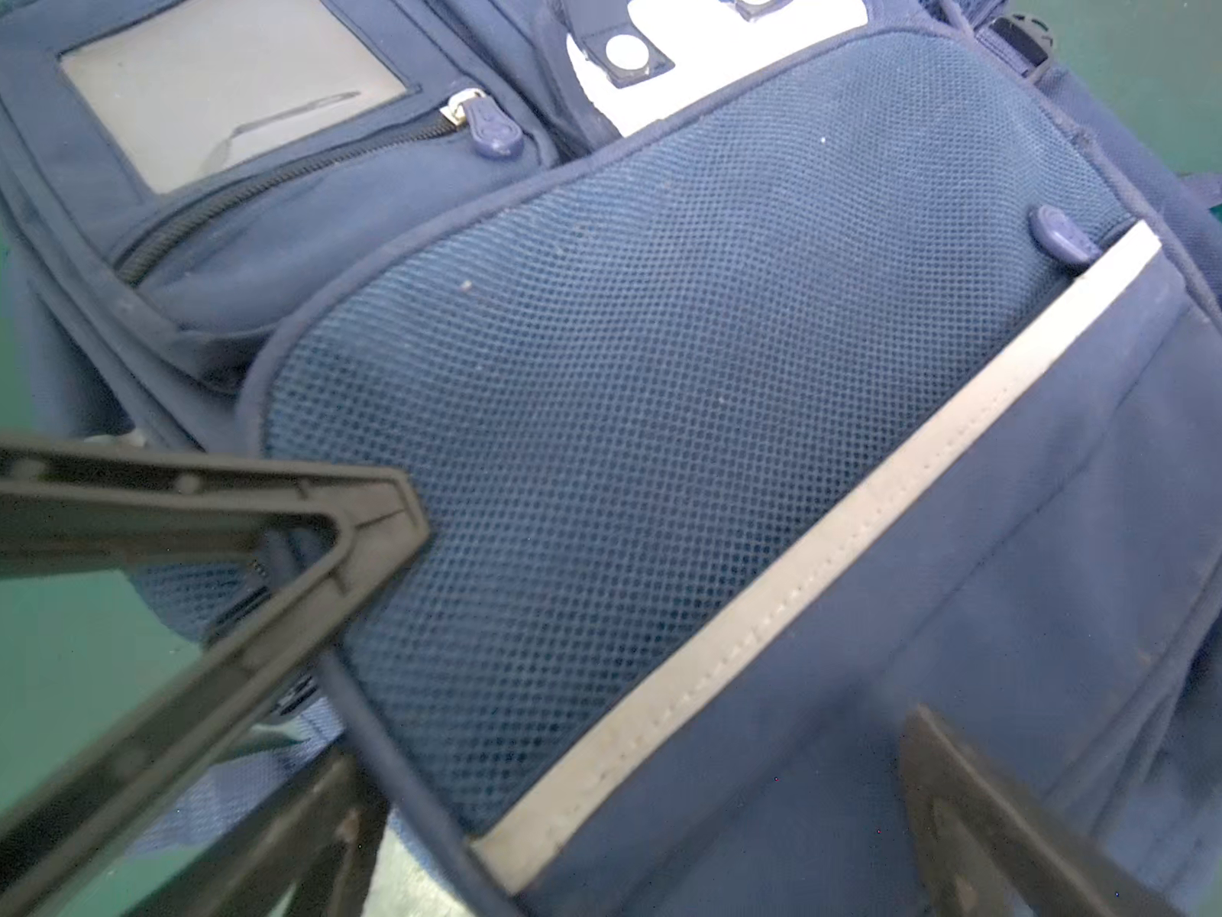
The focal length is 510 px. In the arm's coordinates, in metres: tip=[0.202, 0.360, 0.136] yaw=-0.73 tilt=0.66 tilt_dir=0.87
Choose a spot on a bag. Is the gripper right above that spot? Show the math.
Bag: at (820, 390)
Spot straight below the gripper: (633, 738)
Gap right in the picture ≈ 0.042 m
Gap up in the picture ≈ 0.064 m
Picture right, in the arm's axes = (cos(yaw), sin(yaw)) = (cos(-0.73), sin(-0.73)) = (0.745, -0.667)
Picture up, in the arm's axes = (-sin(yaw), cos(yaw)) = (0.667, 0.745)
Move = gap right × picture right + gap up × picture up = 0.042 × (0.745, -0.667) + 0.064 × (0.667, 0.745) = (0.074, 0.020) m
Goal = tip + move = (0.202, 0.360) + (0.074, 0.020) = (0.276, 0.380) m
Distance to move = √(0.074² + 0.020²) = 0.077 m
Lined up (within 0.02 m)? 0.077 ≥ 0.02, so no
